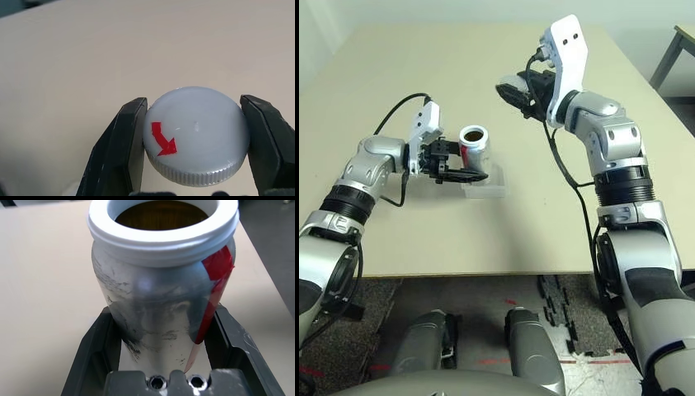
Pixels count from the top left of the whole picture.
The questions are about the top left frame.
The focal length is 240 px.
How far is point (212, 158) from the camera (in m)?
0.10
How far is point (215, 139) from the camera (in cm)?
10.3
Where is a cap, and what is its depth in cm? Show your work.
Position in the image: (197, 137)
Edge pixels: (143, 136), (249, 136)
Apparent span = 249 - 143 = 106 px
Actual span ~ 4.8 cm
Distance = focal length * actual span / apparent span = 240 * 4.8 / 106 = 10.9 cm
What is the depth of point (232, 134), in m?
0.11
